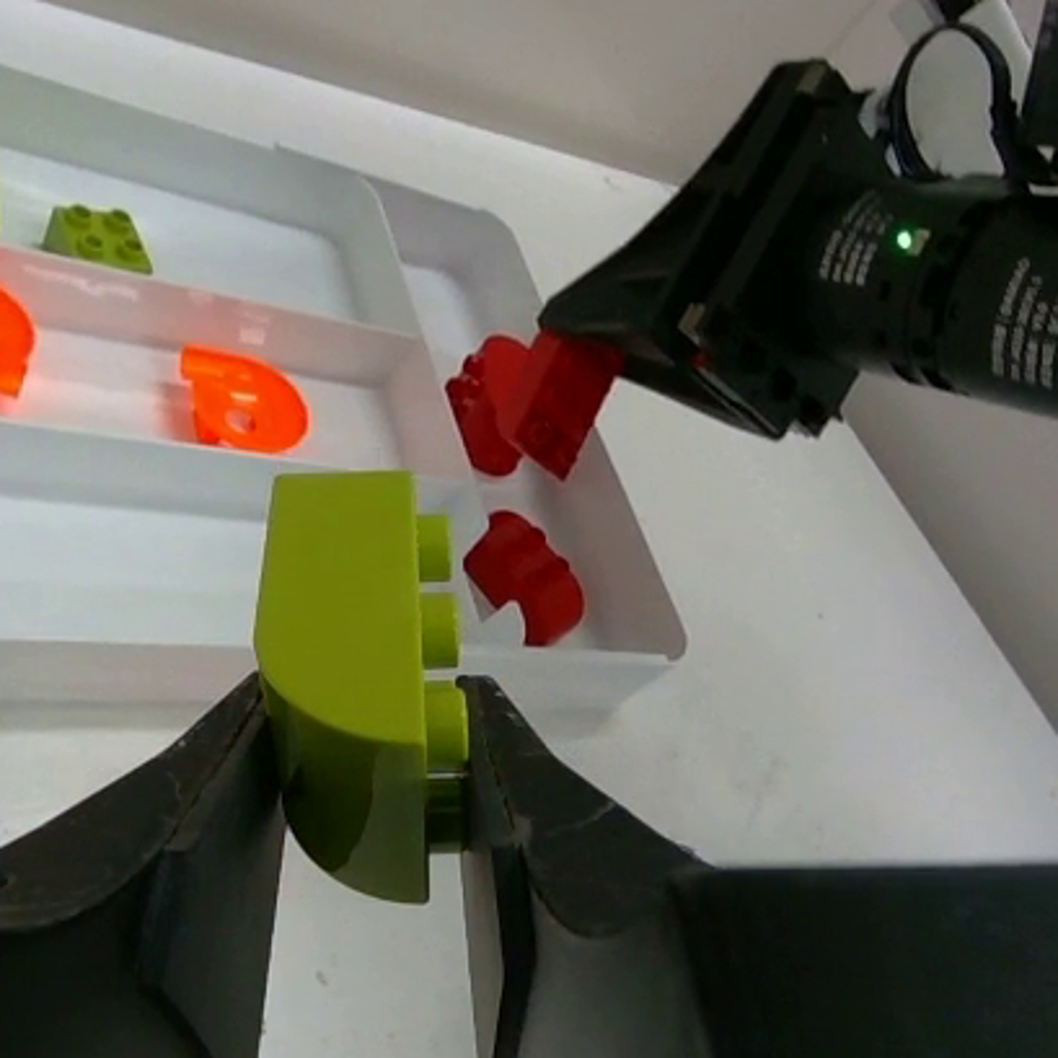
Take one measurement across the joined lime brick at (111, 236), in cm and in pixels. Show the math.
Real size ≈ 3.5 cm
Edges: (51, 222), (144, 245)
Size in pixels = √((144 - 51)² + (245 - 222)²) = 96 px
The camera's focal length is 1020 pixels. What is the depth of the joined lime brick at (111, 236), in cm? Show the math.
Distance from the camera = focal length × real size / size in pixels = 1020 × 3.5 / 96 = 37.2 cm
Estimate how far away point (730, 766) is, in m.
0.448
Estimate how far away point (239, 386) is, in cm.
38.7
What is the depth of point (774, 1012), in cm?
3.1
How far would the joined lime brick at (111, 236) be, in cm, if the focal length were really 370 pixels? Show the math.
Distance from the camera = focal length × real size / size in pixels = 370 × 3.5 / 96 = 13.5 cm
